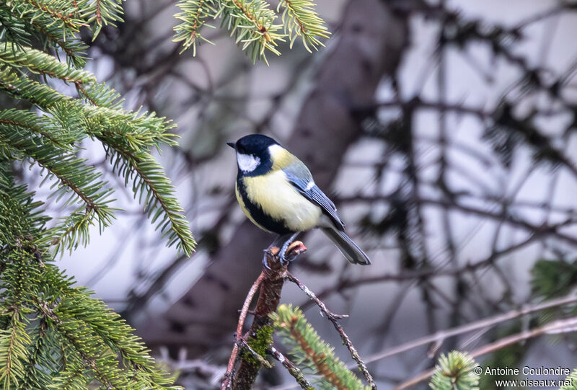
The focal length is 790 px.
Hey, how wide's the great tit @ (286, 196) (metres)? 0.06 metres
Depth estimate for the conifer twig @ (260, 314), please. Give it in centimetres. 51 centimetres
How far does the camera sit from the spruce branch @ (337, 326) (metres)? 0.46 metres
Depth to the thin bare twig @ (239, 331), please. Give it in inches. 19 inches
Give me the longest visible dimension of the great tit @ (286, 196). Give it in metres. 0.15 metres
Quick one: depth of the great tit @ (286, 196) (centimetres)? 62 centimetres
